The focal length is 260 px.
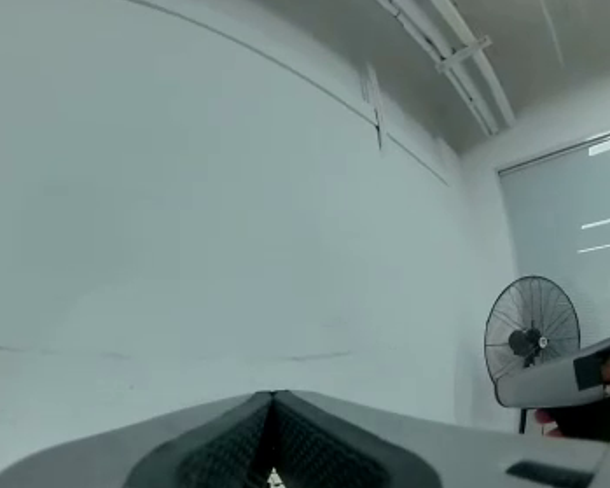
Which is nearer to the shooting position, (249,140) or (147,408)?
(147,408)

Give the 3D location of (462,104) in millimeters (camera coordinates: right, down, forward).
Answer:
(1673, -1468, 2467)

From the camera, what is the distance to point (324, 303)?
866mm

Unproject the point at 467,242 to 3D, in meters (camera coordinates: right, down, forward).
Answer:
(1.340, -0.028, 2.047)

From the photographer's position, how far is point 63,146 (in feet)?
1.496

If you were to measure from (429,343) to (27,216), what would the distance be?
1651mm

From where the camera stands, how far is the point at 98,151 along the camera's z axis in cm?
51.2

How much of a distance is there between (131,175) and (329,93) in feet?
3.342

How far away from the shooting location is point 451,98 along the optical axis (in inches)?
96.48

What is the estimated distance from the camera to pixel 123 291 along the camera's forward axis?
0.491 metres

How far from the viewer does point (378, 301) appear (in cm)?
106.1

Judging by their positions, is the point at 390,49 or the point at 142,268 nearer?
the point at 142,268

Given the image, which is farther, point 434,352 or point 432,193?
point 432,193

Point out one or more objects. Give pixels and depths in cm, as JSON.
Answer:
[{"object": "white wall", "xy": [142, 168], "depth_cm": 57.9}]

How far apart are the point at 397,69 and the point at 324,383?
2490 mm

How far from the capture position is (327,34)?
144.9cm

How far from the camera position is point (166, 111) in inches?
25.79

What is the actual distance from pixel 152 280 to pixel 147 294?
35mm
